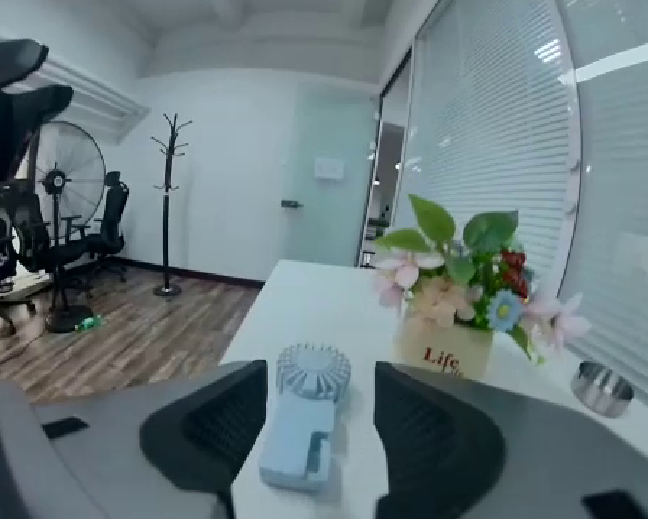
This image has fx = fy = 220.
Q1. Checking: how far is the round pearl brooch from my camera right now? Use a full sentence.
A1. No round pearl brooch in view, so I can't say.

Q2. Tell me: the spot at (447, 135) or the spot at (346, 81), which is nearer the camera? Use a full sentence.
A2. Between the spot at (447, 135) and the spot at (346, 81), the one more in the foreground is the spot at (447, 135).

Q3. Which is nearer to the camera, would you say: the flower pot or the spot at (242, 86)? Use a full sentence.
A3. Of the spot at (242, 86) and the flower pot, the one nearer the lens is the flower pot.

Q4. Check whether the distance from the camera to the spot at (431, 258) is below 9 cm. Yes or no?
A4. No

